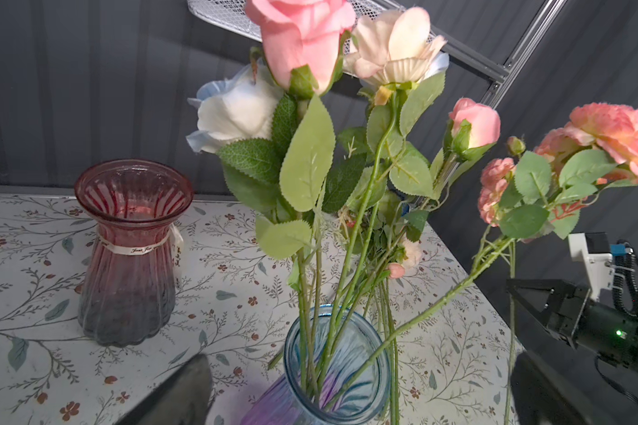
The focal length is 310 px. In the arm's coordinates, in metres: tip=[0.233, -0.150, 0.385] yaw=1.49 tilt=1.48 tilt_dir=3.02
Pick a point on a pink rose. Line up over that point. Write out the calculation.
Pink rose: at (302, 12)
Spot straight below the gripper: below the picture
Error right in the picture: about -0.058 m
Error up in the picture: about 0.121 m
Picture right, in the arm's axes = (cos(yaw), sin(yaw)) = (cos(1.49), sin(1.49)) = (0.081, 0.997)
Picture up, in the arm's axes = (-sin(yaw), cos(yaw)) = (-0.997, 0.081)
Move = error right * picture right + error up * picture up = -0.058 * (0.081, 0.997) + 0.121 * (-0.997, 0.081) = (-0.125, -0.048) m
Target = tip + move = (0.233, -0.150) + (-0.125, -0.048) = (0.108, -0.198) m
Distance to move = sqrt((-0.125)^2 + (-0.048)^2) = 0.134 m
Lined up already (within 0.02 m)? 0.134 >= 0.02, so no
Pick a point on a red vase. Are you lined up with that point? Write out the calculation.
Red vase: at (132, 194)
Spot straight below the gripper: below the picture
Error right in the picture: about -0.199 m
Error up in the picture: about 0.247 m
Picture right, in the arm's axes = (cos(yaw), sin(yaw)) = (cos(1.49), sin(1.49)) = (0.081, 0.997)
Picture up, in the arm's axes = (-sin(yaw), cos(yaw)) = (-0.997, 0.081)
Move = error right * picture right + error up * picture up = -0.199 * (0.081, 0.997) + 0.247 * (-0.997, 0.081) = (-0.262, -0.178) m
Target = tip + move = (0.233, -0.150) + (-0.262, -0.178) = (-0.029, -0.328) m
Distance to move = sqrt((-0.262)^2 + (-0.178)^2) = 0.317 m
Lined up (within 0.02 m)? 0.317 >= 0.02, so no
